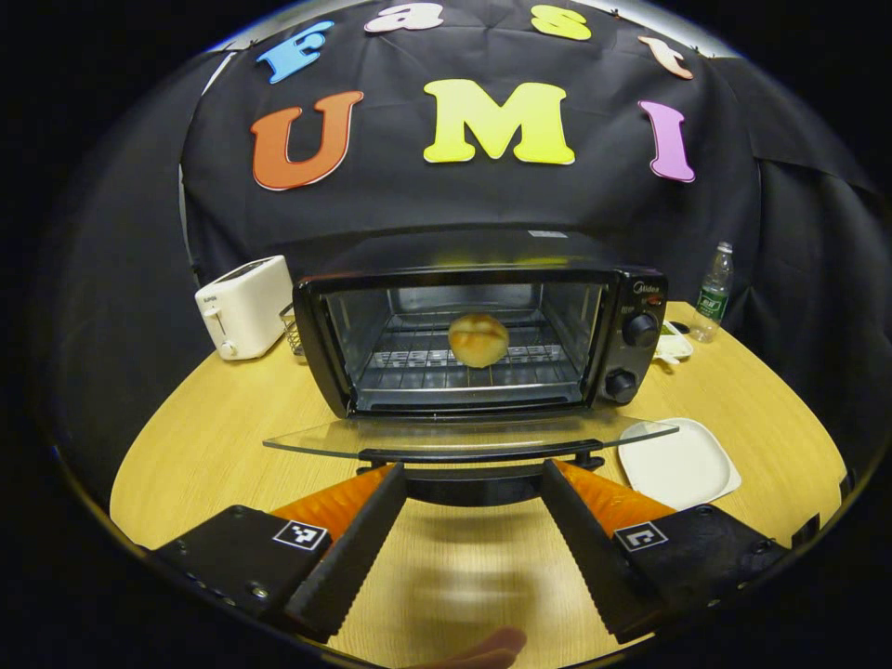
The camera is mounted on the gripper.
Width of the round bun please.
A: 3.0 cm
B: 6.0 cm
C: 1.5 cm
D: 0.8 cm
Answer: B
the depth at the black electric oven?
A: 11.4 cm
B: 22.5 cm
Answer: B
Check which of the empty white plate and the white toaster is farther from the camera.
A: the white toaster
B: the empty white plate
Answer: A
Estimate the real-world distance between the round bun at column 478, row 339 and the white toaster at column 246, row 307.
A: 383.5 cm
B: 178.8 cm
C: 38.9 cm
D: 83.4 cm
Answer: C
